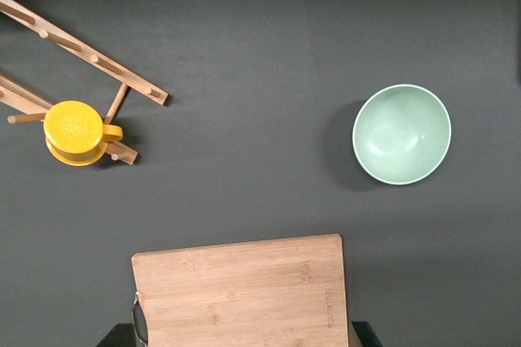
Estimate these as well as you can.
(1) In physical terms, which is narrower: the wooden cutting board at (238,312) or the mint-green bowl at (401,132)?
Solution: the mint-green bowl
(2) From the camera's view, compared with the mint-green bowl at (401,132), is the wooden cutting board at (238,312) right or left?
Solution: left
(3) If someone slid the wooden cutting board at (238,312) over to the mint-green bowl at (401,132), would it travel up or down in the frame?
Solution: up
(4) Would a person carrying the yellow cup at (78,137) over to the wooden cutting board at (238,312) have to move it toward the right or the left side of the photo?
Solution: right
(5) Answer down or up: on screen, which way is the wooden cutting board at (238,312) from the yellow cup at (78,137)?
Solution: down
